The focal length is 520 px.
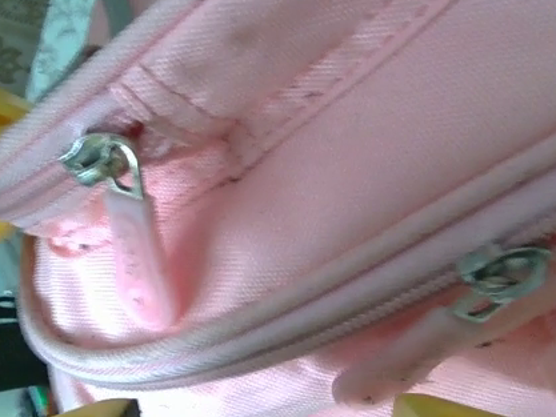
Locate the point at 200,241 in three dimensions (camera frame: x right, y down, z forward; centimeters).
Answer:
(-1.7, 0.7, 11.3)

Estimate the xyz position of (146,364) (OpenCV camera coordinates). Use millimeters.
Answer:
(-27, 32, 106)

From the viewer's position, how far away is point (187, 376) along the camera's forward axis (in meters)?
0.104

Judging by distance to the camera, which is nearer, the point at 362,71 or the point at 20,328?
the point at 362,71

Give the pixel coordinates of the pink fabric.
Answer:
(362, 103)

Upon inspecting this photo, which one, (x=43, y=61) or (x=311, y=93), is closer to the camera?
(x=311, y=93)

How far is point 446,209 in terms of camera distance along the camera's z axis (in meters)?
0.085

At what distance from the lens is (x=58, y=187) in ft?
0.355

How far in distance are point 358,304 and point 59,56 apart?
1.707ft

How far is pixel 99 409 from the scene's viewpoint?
8.3cm

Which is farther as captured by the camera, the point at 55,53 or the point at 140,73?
the point at 55,53

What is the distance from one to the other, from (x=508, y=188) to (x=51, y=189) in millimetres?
88

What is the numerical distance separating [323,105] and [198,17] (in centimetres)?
3.0

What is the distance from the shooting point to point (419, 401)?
8.5 centimetres

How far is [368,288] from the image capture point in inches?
3.53

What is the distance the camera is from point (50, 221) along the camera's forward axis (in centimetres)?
11.8

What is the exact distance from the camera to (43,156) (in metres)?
0.104
